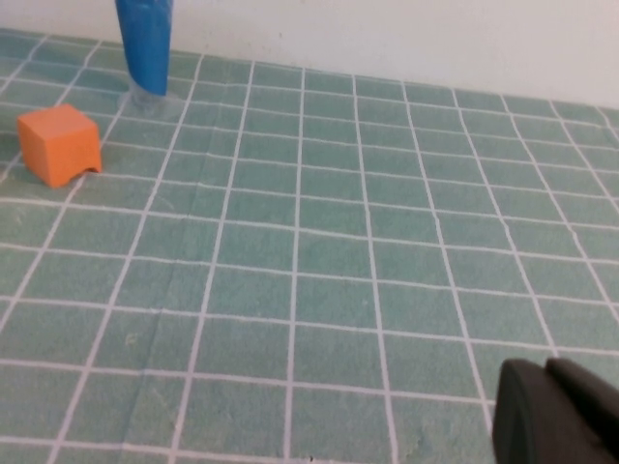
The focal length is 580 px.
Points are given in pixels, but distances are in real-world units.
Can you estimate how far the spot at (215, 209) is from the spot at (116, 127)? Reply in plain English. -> approx 4.8 in
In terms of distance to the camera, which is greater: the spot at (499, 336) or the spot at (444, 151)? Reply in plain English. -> The spot at (444, 151) is deeper.
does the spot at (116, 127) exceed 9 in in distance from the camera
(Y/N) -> Y
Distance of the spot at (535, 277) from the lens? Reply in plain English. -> It's roughly 15.2 in from the lens.
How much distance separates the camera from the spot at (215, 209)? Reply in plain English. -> I'd say 15.4 in.
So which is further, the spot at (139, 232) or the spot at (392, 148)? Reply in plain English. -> The spot at (392, 148) lies farther out.
